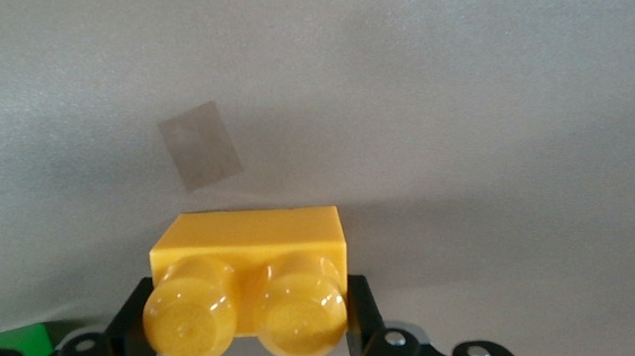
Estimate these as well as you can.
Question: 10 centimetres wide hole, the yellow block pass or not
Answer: yes

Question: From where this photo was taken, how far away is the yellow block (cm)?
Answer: 13.7 centimetres

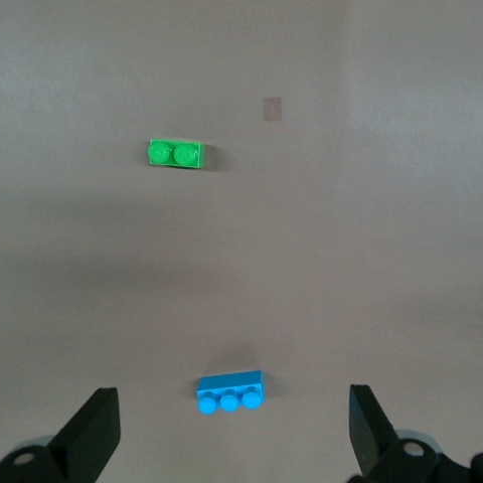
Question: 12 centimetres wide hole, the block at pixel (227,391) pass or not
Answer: yes

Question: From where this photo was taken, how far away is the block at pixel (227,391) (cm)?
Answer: 55.8 centimetres

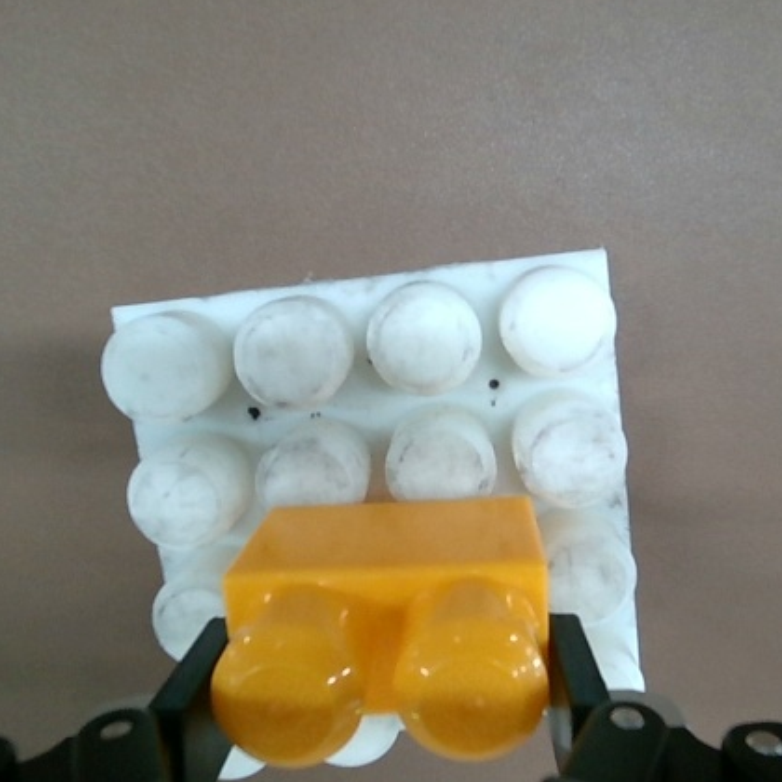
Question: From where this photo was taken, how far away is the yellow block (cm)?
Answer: 13.8 centimetres

